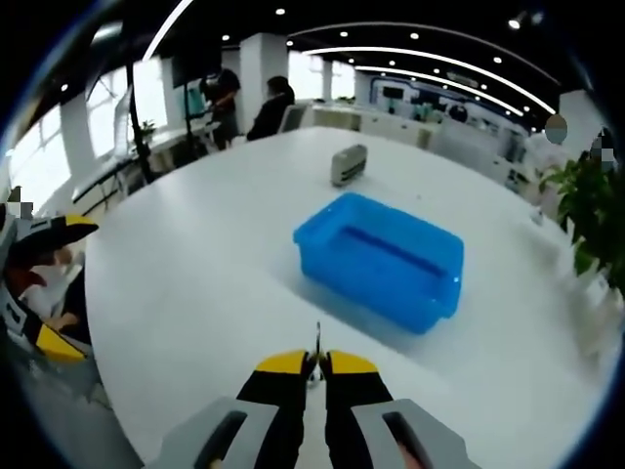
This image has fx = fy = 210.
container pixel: (x=381, y=256)
